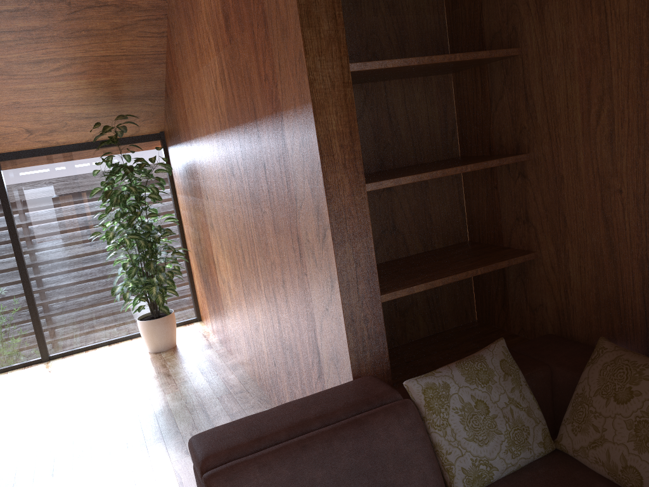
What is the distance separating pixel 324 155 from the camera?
1748mm

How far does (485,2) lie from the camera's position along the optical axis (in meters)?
2.13

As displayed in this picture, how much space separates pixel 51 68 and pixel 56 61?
2.8 inches

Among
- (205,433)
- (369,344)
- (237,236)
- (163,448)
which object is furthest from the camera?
(237,236)

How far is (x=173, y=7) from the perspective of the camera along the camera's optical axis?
124 inches

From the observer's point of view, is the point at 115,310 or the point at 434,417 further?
the point at 115,310

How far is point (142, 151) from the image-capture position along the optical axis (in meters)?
4.37

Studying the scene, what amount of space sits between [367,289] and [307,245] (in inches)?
11.4

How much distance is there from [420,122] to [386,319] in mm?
847

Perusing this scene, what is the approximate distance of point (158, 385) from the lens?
345 cm

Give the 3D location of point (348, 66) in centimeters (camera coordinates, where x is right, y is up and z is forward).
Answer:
(5, 56, 175)

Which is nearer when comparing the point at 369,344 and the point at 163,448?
the point at 369,344

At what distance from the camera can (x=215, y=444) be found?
4.99ft

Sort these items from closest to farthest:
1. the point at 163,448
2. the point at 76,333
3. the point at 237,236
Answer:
the point at 163,448 < the point at 237,236 < the point at 76,333

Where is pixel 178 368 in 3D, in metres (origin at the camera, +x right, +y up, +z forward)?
(-1.02, -0.80, 3.68)

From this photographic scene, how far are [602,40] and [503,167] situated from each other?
62 cm

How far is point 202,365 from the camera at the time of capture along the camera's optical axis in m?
3.67

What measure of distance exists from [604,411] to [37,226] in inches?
155

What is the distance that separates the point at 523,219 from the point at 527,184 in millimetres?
144

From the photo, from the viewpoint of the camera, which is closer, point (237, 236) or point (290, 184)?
point (290, 184)

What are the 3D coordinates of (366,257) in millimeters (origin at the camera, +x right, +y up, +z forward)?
(108, -34, 1851)

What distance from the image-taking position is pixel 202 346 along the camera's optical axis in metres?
4.04

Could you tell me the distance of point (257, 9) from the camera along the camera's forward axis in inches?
77.3
